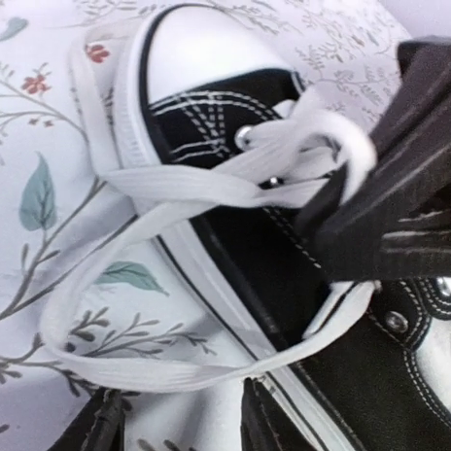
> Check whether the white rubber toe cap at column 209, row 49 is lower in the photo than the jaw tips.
no
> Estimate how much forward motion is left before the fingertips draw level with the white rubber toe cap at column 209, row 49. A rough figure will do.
0.07 m
